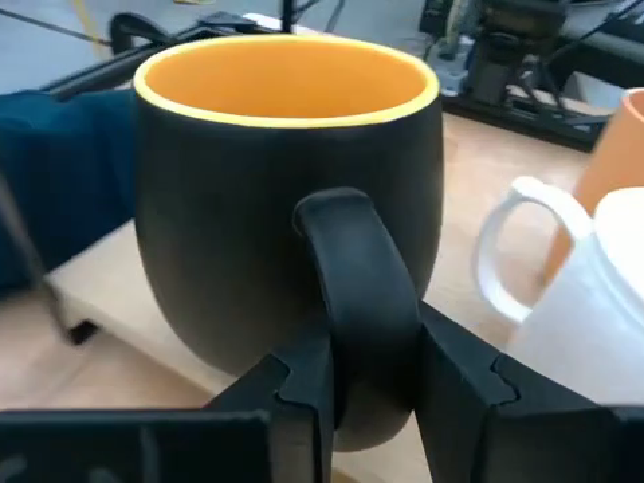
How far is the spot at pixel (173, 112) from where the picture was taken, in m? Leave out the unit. 0.101
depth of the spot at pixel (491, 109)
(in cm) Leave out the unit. 51.0
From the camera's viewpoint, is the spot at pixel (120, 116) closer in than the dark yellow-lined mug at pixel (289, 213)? No
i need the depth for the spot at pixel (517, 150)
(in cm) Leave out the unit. 47.6
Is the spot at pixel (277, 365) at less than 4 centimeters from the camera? No
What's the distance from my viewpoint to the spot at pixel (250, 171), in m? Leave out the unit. 0.100
